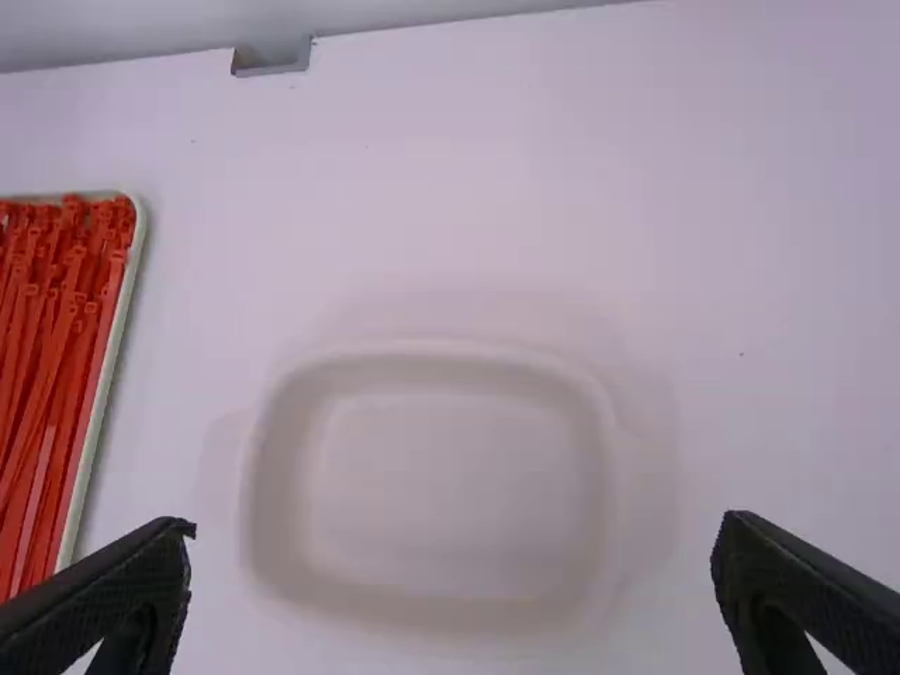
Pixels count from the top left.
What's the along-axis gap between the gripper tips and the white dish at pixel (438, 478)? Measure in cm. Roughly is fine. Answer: 17 centimeters
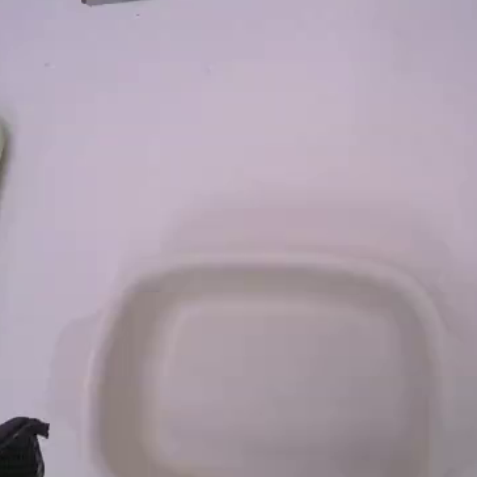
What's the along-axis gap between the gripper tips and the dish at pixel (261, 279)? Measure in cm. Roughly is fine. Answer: 20 centimeters
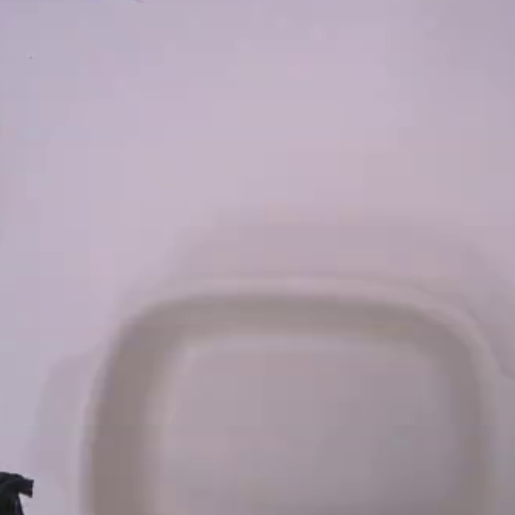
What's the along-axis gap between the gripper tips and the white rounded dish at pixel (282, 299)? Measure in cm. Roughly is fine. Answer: 19 centimeters
